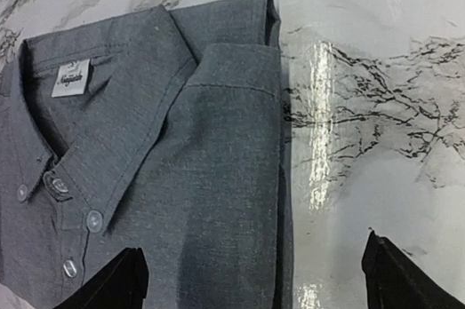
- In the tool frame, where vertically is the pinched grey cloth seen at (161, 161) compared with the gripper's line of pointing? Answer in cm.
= 0.5 up
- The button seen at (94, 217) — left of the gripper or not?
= yes
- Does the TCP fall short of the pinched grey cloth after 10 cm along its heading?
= no
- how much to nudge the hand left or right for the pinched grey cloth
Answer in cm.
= 4.1 to the left
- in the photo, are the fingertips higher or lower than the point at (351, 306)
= higher
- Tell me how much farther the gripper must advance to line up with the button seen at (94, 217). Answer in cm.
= 4.0
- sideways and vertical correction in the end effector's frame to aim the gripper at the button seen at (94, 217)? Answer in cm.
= 7.9 to the left, 2.3 down
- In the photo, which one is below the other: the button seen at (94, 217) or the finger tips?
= the finger tips
